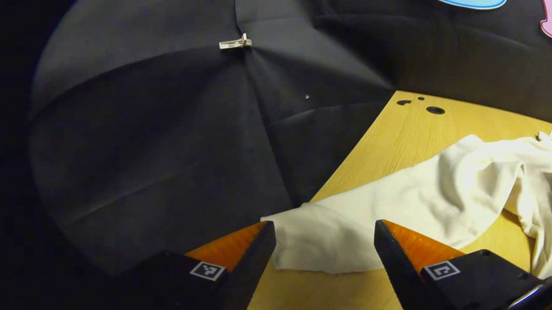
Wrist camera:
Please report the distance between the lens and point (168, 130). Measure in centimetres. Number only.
45.2
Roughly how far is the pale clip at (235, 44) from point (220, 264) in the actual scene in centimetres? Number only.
56.2
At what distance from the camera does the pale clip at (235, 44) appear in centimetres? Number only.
46.9
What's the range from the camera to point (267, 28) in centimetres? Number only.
48.9
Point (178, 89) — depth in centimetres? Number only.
42.8
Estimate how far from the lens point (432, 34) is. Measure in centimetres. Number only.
31.7
